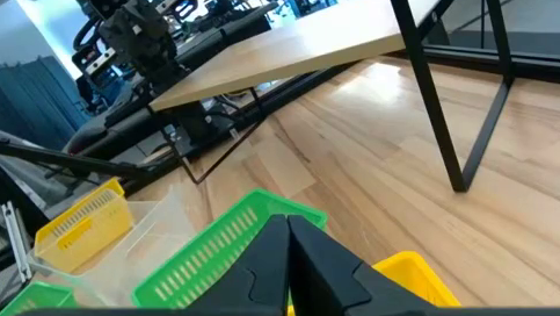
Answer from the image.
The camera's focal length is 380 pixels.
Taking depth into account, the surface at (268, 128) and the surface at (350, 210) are 0.33 metres apart.
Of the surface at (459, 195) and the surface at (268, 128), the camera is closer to the surface at (459, 195).
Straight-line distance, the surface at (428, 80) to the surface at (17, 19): 4.73 metres.
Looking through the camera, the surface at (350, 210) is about 0.38 metres away.
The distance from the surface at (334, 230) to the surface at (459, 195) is 0.11 metres.
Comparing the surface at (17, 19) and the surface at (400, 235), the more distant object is the surface at (17, 19).
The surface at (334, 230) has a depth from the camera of 0.36 metres.
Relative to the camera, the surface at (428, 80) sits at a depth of 0.29 metres.
